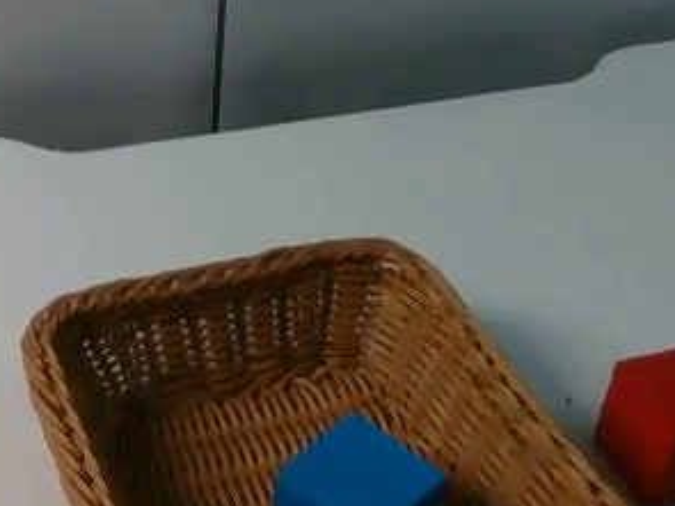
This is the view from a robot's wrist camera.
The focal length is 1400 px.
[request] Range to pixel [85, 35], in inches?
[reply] 32.8 inches
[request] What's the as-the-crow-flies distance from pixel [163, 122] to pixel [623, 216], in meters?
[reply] 0.292 meters
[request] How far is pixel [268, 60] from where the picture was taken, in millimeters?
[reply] 888 millimeters
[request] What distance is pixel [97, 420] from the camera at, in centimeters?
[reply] 61.8 centimeters
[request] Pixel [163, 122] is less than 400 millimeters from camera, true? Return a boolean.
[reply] False
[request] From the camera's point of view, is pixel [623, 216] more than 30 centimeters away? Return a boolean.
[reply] True
